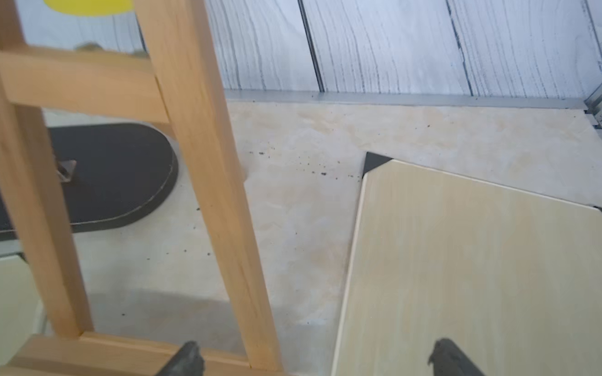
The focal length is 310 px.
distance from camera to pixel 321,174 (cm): 35
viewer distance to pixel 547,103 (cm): 42
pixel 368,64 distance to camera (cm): 38
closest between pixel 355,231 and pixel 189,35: pixel 189,35
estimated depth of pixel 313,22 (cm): 35
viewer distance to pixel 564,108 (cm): 41
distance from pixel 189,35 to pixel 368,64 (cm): 33
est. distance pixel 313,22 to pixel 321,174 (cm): 17
